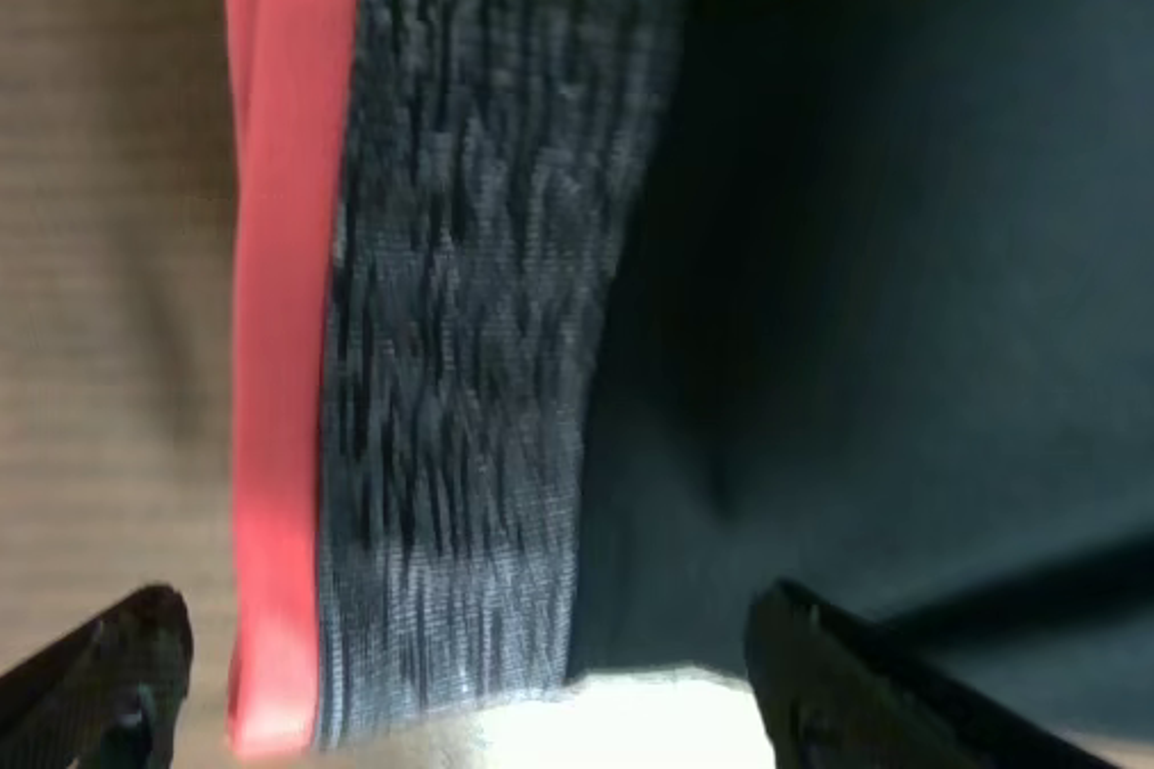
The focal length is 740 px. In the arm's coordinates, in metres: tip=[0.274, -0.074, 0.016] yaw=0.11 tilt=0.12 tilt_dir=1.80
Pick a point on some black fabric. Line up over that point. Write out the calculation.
Black fabric: pixel (514, 39)
Where the gripper would land: (466, 528)
Gap right in the image ≈ 0.006 m
Gap up in the image ≈ 0.070 m
Image right, in the arm's axes = (cos(yaw), sin(yaw)) = (cos(0.11), sin(0.11)) = (0.994, 0.110)
Image up, in the arm's axes = (-sin(yaw), cos(yaw)) = (-0.110, 0.994)
Move = gap right · image right + gap up · image up = 0.006 · (0.994, 0.110) + 0.070 · (-0.110, 0.994) = (-0.002, 0.070) m
Goal = tip + move = (0.274, -0.074) + (-0.002, 0.070) = (0.272, -0.004) m
Length of the move = √((-0.002)² + 0.070²) = 0.070 m
Lined up before moving (within 0.02 m)? 0.070 ≥ 0.02, so no
